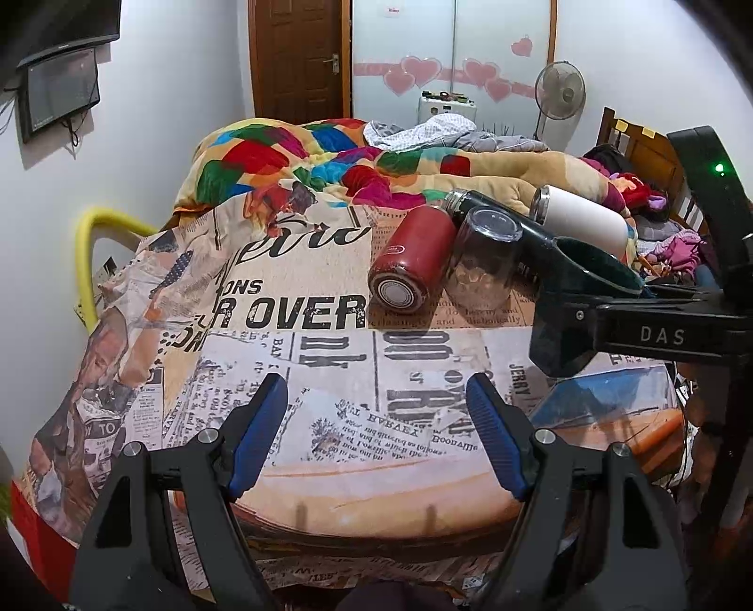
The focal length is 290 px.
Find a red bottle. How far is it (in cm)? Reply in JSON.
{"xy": [406, 272], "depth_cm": 22.9}
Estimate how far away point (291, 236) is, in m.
0.37
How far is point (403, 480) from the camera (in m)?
0.17
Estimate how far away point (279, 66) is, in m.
1.84
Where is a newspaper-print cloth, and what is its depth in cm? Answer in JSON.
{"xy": [377, 478], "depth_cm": 17.4}
